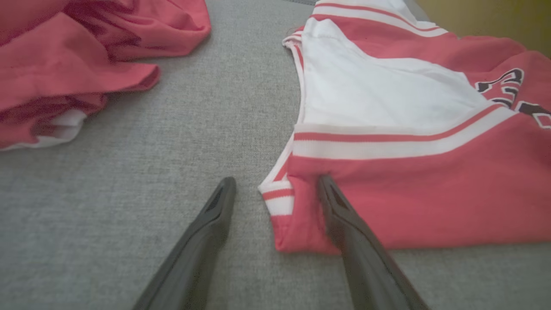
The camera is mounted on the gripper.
**Question:** Figure out whether the point at (123, 293) or the jersey at (387, 203) is nearer the camera.
**Answer:** the point at (123, 293)

**Question:** How far away does the point at (256, 66) sit from the point where this was shot, in inches?
**Answer:** 5.9 inches

**Question:** What distance is the point at (181, 153) from the camera at, in inches?
**Answer:** 4.1 inches

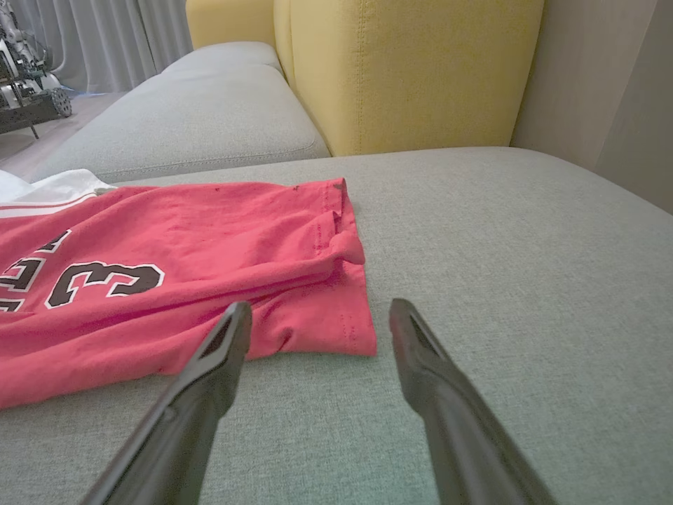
**Question:** Figure out whether the yellow backrest at (413, 69) or the point at (220, 66) is nearer the camera.
**Answer:** the yellow backrest at (413, 69)

**Question:** How far away does the point at (92, 417) sit from the point where this was shot, in inches?
**Answer:** 6.4 inches

**Question:** What distance is the point at (128, 335) from the camera at, in inches?
**Answer:** 6.9 inches

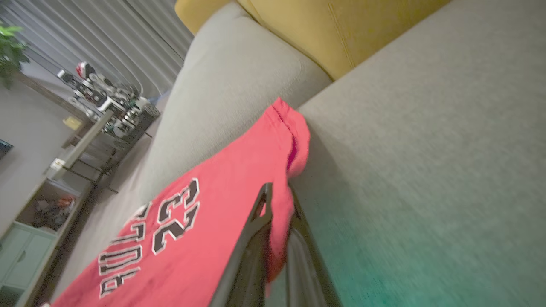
**Question:** Figure out whether the point at (183, 45) or the point at (172, 207) is nearer the camera.
**Answer:** the point at (172, 207)

**Question:** How far away does the point at (348, 97) sit from the point where this was shot, in inches?
**Answer:** 8.4 inches

**Question:** What distance is the point at (341, 243) from the camera at, in inches?
**Answer:** 5.0 inches

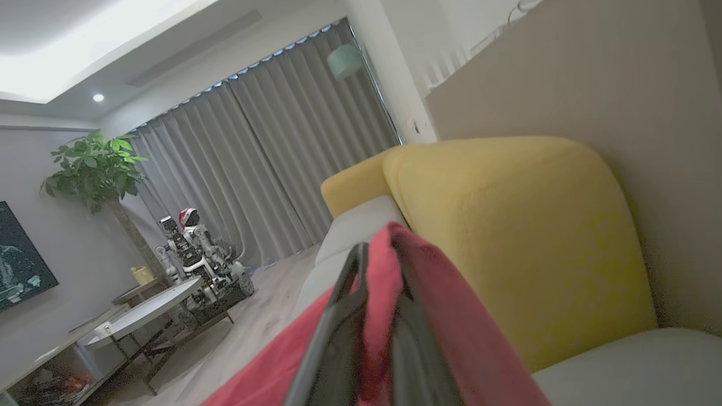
**Question:** Figure out whether the round table at (144, 310) or the yellow sofa backrest at (519, 237) is nearer the camera.
**Answer:** the yellow sofa backrest

**Question:** How far away does the point at (681, 76) sit from the point where this was shot, in inches?
**Answer:** 14.9 inches

**Question:** What distance is the point at (11, 273) from the camera at, in inches?
**Answer:** 86.9 inches

